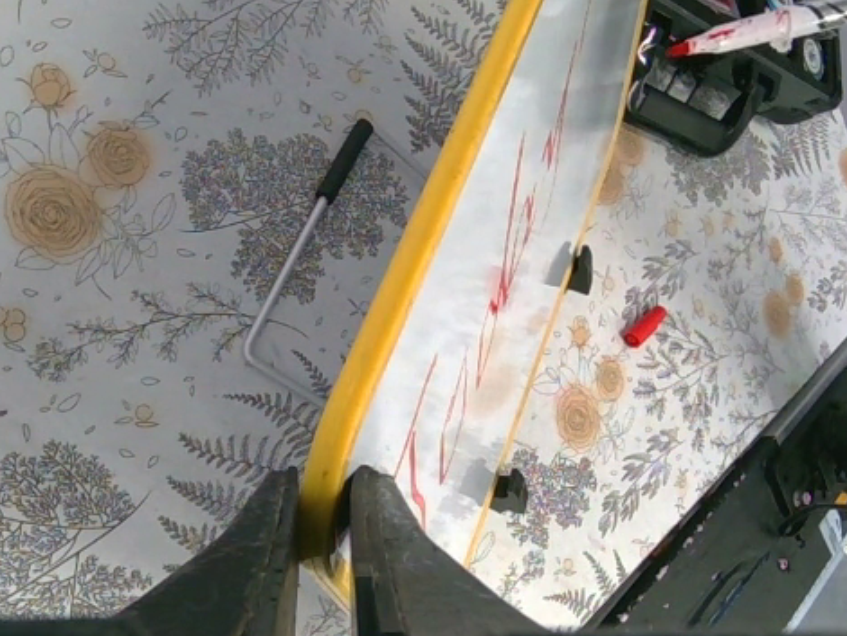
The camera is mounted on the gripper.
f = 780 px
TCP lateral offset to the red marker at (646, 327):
Right by 0.20 m
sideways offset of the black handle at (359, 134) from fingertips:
Right by 0.01 m
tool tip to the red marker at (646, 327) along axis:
0.29 m
